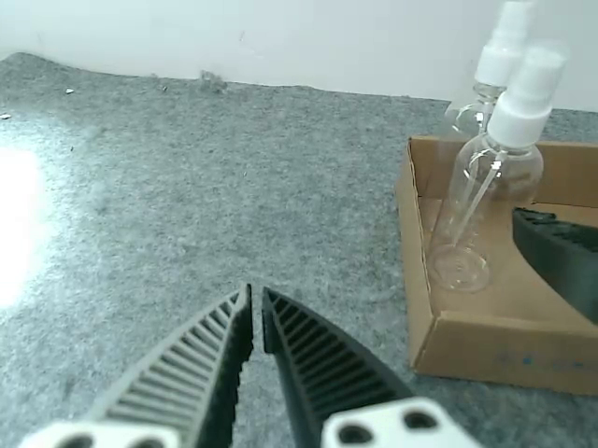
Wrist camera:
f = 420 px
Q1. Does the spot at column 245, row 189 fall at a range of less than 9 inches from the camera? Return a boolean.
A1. False

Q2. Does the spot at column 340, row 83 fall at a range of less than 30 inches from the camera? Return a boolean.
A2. True

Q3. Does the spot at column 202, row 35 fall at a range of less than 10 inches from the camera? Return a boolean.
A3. False

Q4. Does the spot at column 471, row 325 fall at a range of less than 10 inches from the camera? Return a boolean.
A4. True

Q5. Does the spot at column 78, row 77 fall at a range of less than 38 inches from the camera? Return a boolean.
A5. True

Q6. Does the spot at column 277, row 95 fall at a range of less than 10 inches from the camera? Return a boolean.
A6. False

